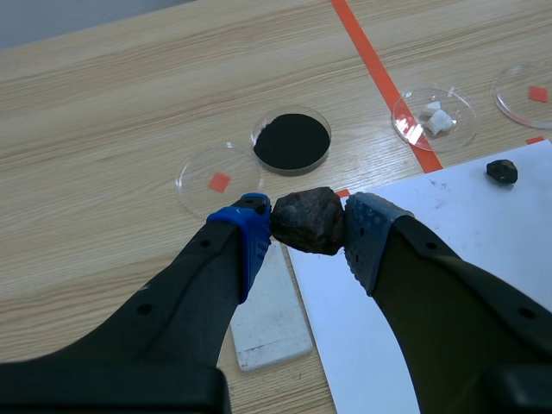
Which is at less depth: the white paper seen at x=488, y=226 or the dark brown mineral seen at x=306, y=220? the dark brown mineral
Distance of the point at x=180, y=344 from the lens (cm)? 8.0 cm
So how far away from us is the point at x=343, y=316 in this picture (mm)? 296 mm
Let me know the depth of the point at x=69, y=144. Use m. 0.412 m
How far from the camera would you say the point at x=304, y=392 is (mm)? 272 mm
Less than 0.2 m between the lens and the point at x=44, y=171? nope
